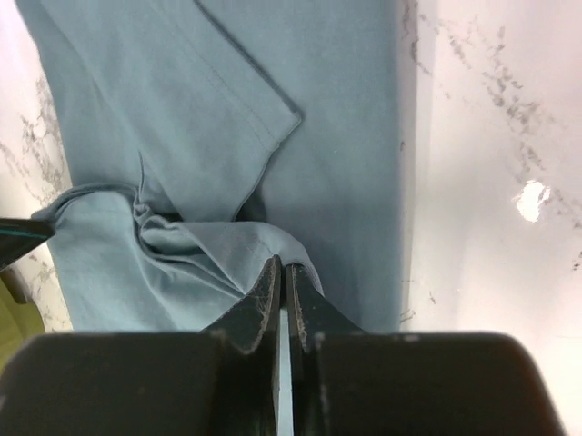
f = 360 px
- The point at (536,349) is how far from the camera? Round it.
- 16 centimeters
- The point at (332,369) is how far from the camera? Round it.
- 3 centimeters
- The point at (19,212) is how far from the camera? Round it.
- 36 centimeters
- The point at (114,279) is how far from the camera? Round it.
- 27 centimeters
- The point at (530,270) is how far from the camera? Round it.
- 15 centimeters
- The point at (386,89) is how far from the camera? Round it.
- 16 centimeters
